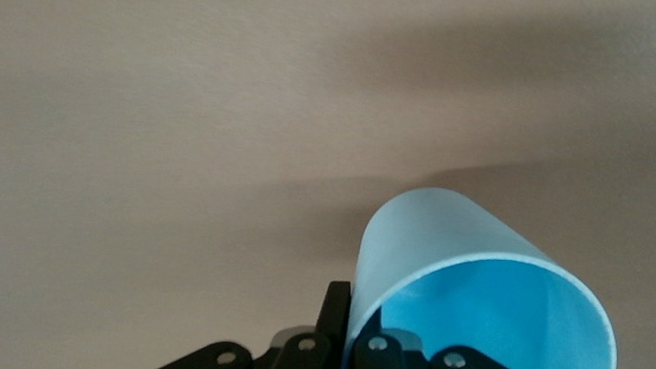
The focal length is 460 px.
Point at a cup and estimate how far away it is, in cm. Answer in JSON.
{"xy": [474, 320], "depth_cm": 19.6}
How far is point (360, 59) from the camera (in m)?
0.218
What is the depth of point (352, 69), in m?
0.219
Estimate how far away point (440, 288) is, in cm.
21.7
